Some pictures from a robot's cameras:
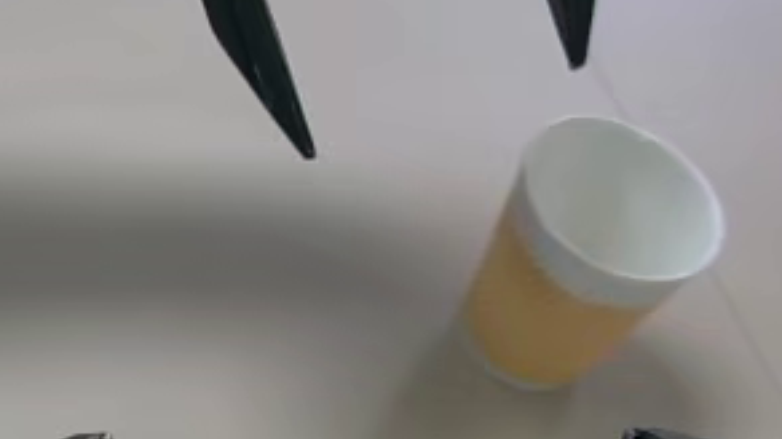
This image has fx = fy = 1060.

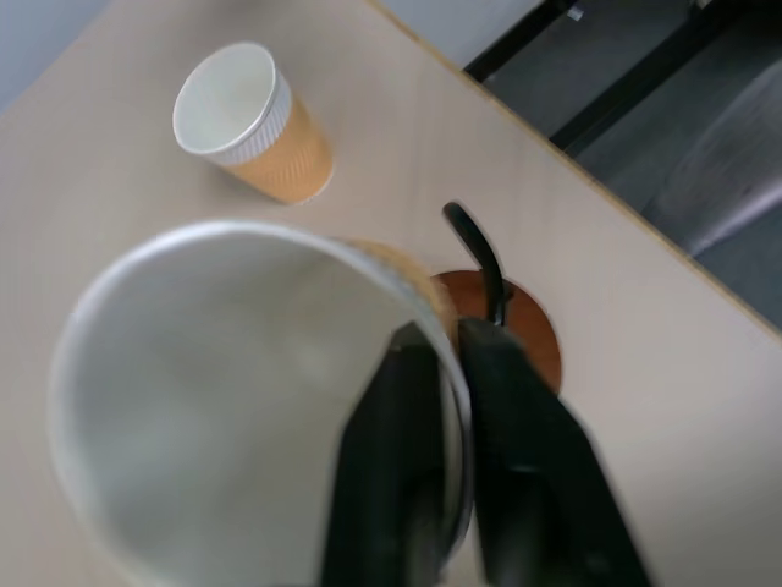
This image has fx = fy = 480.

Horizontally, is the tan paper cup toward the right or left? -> left
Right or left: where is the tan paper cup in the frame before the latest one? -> right
